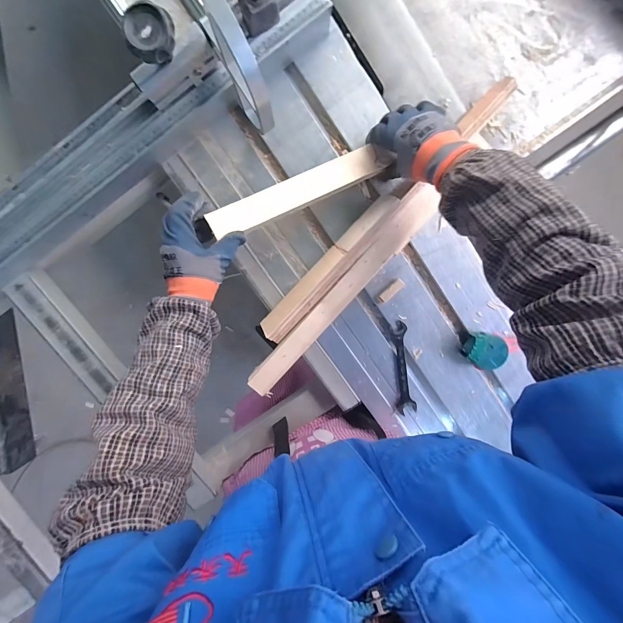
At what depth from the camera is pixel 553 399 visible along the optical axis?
0.247m

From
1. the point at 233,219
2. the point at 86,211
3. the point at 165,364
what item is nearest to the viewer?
the point at 165,364

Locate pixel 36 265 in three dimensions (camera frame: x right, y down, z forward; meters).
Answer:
(-0.484, -0.081, 0.540)

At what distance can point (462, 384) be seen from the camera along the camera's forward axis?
57.0 centimetres

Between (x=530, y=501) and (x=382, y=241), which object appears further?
(x=382, y=241)

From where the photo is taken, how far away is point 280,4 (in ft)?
1.404

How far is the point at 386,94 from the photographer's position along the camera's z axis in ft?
1.618

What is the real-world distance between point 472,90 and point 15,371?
1378mm

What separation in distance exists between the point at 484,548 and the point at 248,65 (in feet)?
1.490

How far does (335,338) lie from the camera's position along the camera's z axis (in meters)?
0.556

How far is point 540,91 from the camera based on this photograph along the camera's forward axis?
0.491 meters

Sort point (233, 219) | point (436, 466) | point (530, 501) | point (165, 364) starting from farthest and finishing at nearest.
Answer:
point (233, 219) > point (165, 364) > point (436, 466) > point (530, 501)

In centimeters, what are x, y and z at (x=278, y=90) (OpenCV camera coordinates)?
(-5.4, -35.5, 49.3)

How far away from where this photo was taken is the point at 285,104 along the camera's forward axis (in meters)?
0.496

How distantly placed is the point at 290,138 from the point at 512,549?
551mm

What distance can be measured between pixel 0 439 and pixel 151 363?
1.009 metres

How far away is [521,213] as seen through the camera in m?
0.309

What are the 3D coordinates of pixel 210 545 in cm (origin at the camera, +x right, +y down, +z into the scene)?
(-7.2, 16.8, 22.0)

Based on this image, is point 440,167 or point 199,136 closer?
point 440,167

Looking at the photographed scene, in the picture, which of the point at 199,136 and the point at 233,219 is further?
the point at 199,136

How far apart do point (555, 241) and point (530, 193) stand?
55 mm

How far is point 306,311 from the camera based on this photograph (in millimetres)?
513

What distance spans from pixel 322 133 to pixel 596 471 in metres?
0.528
